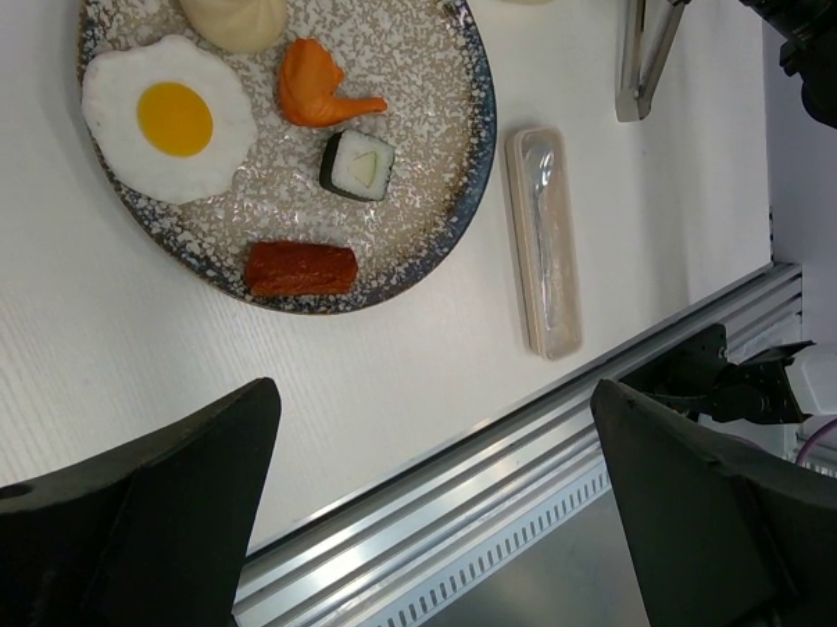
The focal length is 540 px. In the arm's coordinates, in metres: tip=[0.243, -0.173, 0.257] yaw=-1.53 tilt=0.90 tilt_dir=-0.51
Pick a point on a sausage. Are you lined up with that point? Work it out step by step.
Sausage: pixel (282, 268)
Where the gripper would land if lowered vertically: (233, 305)
Gap right in the picture ~ 0.025 m
Gap up in the picture ~ 0.024 m
Picture right, in the arm's axes = (cos(yaw), sin(yaw)) = (cos(-1.53), sin(-1.53)) = (0.041, -0.999)
Picture up, in the arm's axes = (-sin(yaw), cos(yaw)) = (0.999, 0.041)
Move = gap right * picture right + gap up * picture up = 0.025 * (0.041, -0.999) + 0.024 * (0.999, 0.041) = (0.025, -0.024) m
Target = tip + move = (0.243, -0.173) + (0.025, -0.024) = (0.268, -0.197) m
Distance to move = sqrt(0.025**2 + (-0.024)**2) = 0.035 m
Lined up (within 0.02 m)? 0.035 >= 0.02, so no
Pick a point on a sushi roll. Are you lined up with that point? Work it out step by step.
Sushi roll: pixel (358, 160)
Where the gripper would land if lowered vertically: (233, 305)
Gap right in the picture ~ 0.075 m
Gap up in the picture ~ 0.095 m
Picture right, in the arm's axes = (cos(yaw), sin(yaw)) = (cos(-1.53), sin(-1.53)) = (0.041, -0.999)
Picture up, in the arm's axes = (-sin(yaw), cos(yaw)) = (0.999, 0.041)
Move = gap right * picture right + gap up * picture up = 0.075 * (0.041, -0.999) + 0.095 * (0.999, 0.041) = (0.098, -0.071) m
Target = tip + move = (0.243, -0.173) + (0.098, -0.071) = (0.341, -0.244) m
Distance to move = sqrt(0.098**2 + (-0.071)**2) = 0.121 m
Lined up (within 0.02 m)? 0.121 >= 0.02, so no
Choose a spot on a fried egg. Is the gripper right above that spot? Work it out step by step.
Fried egg: pixel (168, 111)
Where the gripper would land if lowered vertically: (233, 305)
Gap right in the picture ~ -0.035 m
Gap up in the picture ~ 0.112 m
Picture right, in the arm's axes = (cos(yaw), sin(yaw)) = (cos(-1.53), sin(-1.53)) = (0.041, -0.999)
Picture up, in the arm's axes = (-sin(yaw), cos(yaw)) = (0.999, 0.041)
Move = gap right * picture right + gap up * picture up = -0.035 * (0.041, -0.999) + 0.112 * (0.999, 0.041) = (0.110, 0.040) m
Target = tip + move = (0.243, -0.173) + (0.110, 0.040) = (0.353, -0.133) m
Distance to move = sqrt(0.110**2 + 0.040**2) = 0.117 m
Lined up (within 0.02 m)? 0.117 >= 0.02, so no
